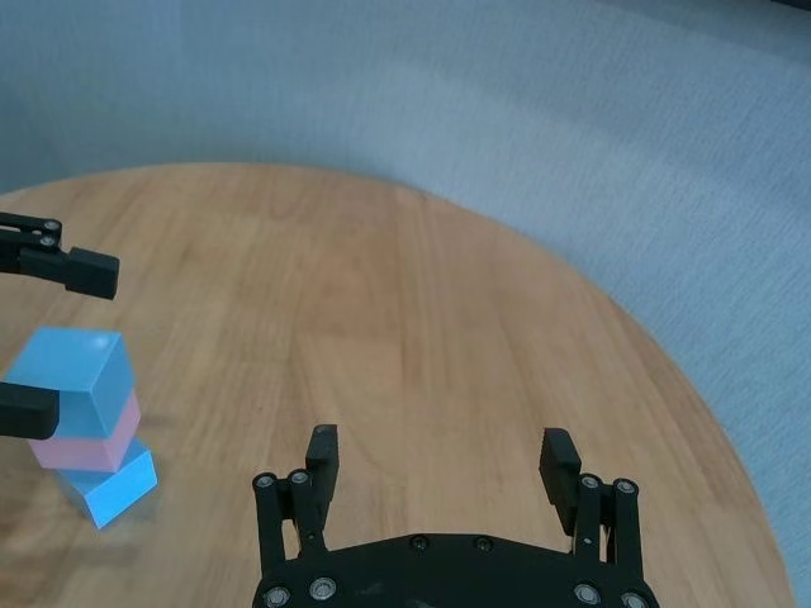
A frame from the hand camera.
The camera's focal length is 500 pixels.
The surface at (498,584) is 5.6 inches above the table.
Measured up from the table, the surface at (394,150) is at 1.2 inches.
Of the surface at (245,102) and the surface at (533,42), the surface at (533,42) is higher.
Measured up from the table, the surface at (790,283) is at 2.2 inches.
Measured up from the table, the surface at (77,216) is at 0.0 inches.
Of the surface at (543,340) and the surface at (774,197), the surface at (543,340) is lower.
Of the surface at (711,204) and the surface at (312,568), the surface at (711,204) is lower.
